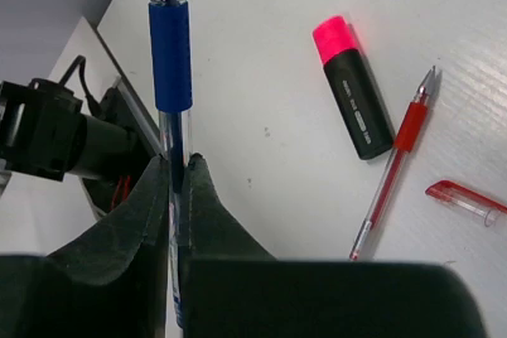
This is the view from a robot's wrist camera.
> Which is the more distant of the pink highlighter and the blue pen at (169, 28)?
pink highlighter
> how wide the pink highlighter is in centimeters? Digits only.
2.6
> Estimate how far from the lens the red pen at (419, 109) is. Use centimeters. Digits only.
28.9
